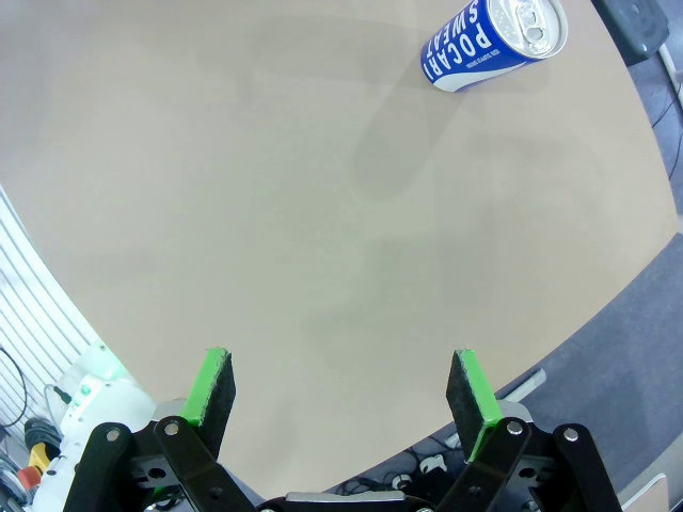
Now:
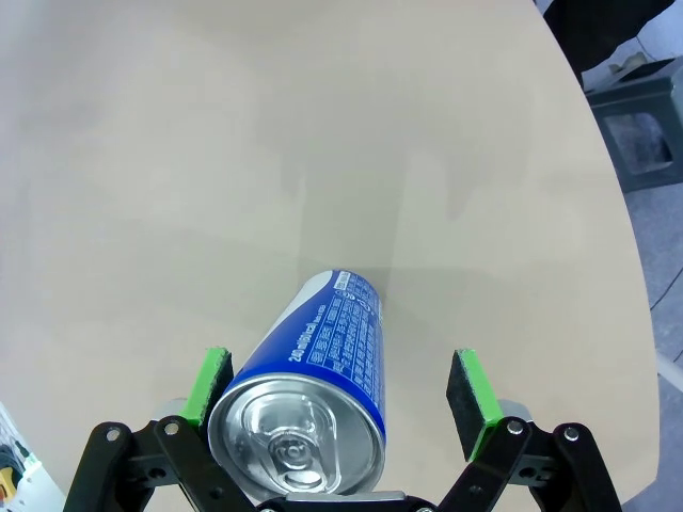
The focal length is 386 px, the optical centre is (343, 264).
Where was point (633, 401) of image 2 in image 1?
[642, 144]
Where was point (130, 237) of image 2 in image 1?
[272, 31]
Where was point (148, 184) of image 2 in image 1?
out of view
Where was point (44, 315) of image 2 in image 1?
[154, 133]
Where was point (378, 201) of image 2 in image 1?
out of view
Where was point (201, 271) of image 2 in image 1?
[342, 46]
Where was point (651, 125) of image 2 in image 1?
hidden
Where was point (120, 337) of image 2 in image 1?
[257, 121]
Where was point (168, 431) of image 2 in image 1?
on the gripper
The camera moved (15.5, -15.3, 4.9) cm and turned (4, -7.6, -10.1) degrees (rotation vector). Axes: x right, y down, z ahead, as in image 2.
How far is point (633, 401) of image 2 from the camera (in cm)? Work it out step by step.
In image 1: (642, 144)
Lens distortion: too large to triangulate
Estimated depth ≈ 22.3 cm
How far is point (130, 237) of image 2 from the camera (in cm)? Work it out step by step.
In image 1: (272, 31)
Lens distortion: too large to triangulate
Estimated depth ≈ 23.2 cm
